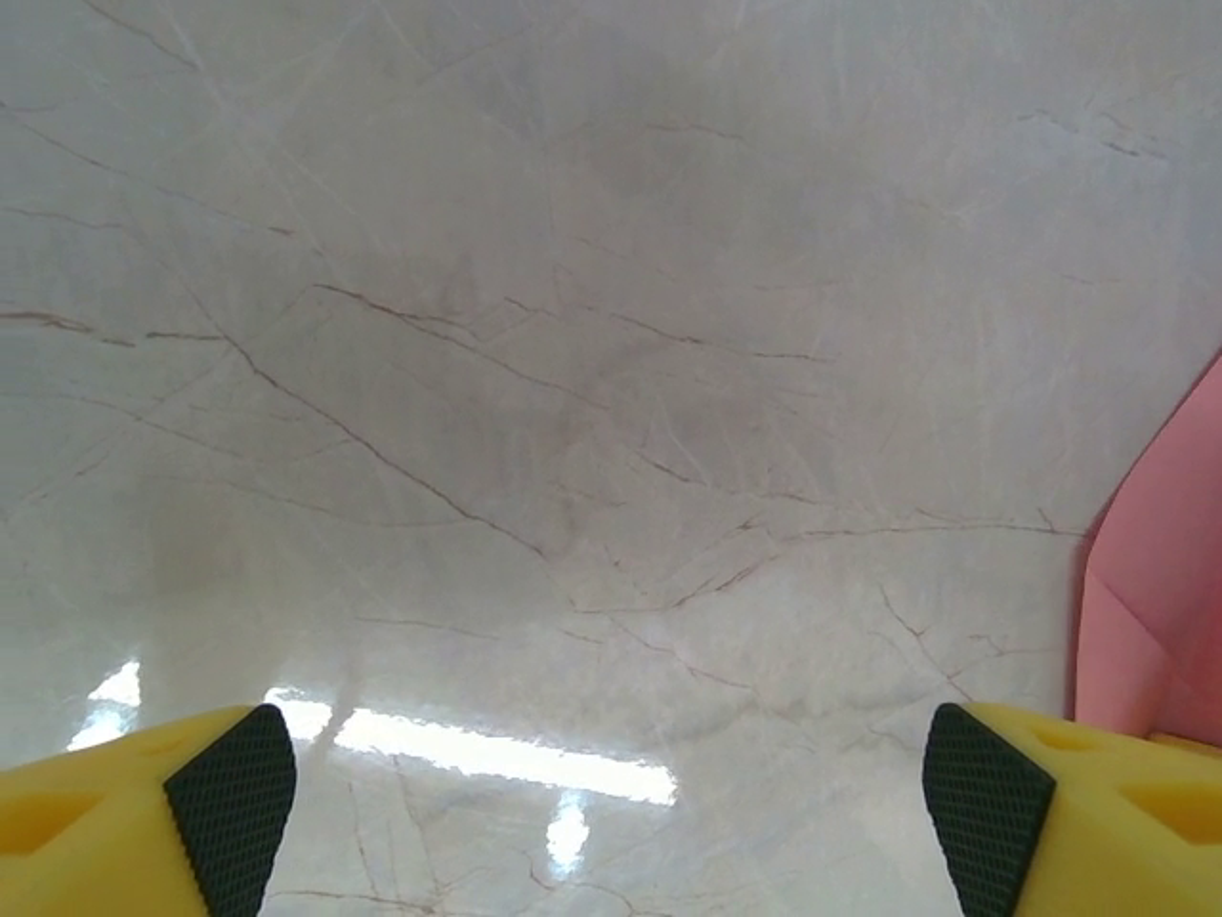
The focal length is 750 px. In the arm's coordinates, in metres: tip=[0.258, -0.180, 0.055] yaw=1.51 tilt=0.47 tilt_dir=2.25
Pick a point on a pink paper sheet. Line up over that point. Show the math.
Pink paper sheet: pixel (1152, 597)
Spot straight below the gripper: (525, 634)
Error right in the image ~ 0.152 m
Error up in the image ~ -0.011 m (measured parallel to the ground, though from here the point appears above the landing spot)
Image right, in the arm's axes = (cos(yaw), sin(yaw)) = (cos(1.51), sin(1.51)) = (0.061, 0.998)
Image up, in the arm's axes = (-sin(yaw), cos(yaw)) = (-0.998, 0.061)
Move = error right * image right + error up * image up = 0.152 * (0.061, 0.998) + (-0.011) * (-0.998, 0.061) = (0.020, 0.151) m
New position = tip + move = (0.258, -0.180) + (0.020, 0.151) = (0.278, -0.029) m
Distance to move = sqrt(0.020**2 + 0.151**2) = 0.152 m
Already lined up (within 0.02 m)? 0.152 >= 0.02, so no
